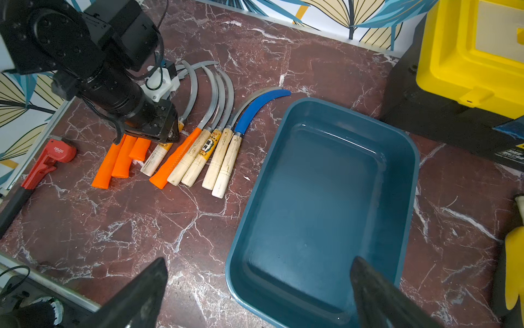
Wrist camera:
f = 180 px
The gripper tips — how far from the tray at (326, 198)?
0.311 meters
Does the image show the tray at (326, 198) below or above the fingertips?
above
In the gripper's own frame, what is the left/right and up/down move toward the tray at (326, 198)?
0.138 meters right, 0.141 meters down
